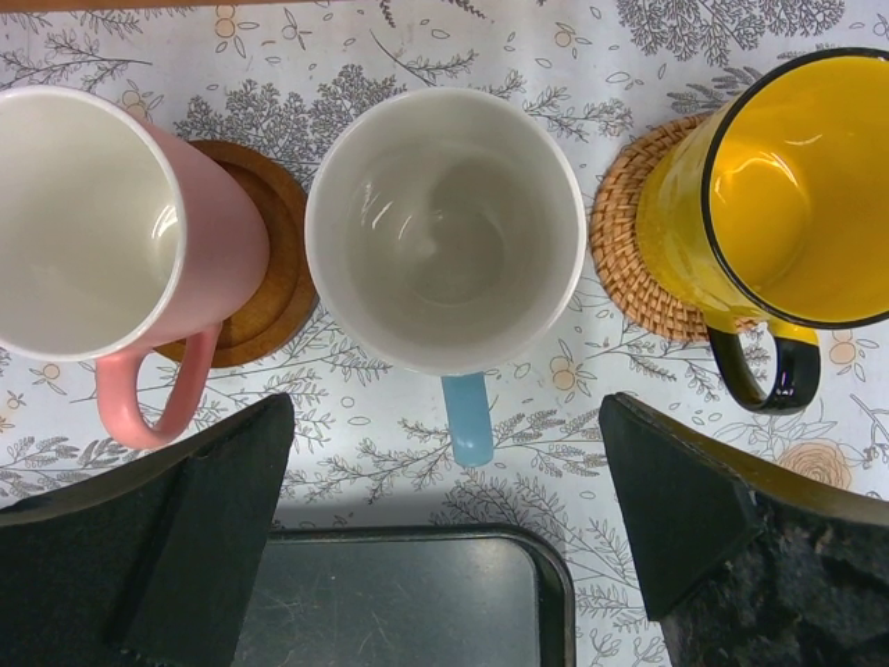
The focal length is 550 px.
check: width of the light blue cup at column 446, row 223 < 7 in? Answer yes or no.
yes
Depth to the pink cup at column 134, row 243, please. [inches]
9.3
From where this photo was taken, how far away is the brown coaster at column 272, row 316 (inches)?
10.3
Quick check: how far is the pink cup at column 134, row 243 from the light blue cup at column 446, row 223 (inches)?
5.5
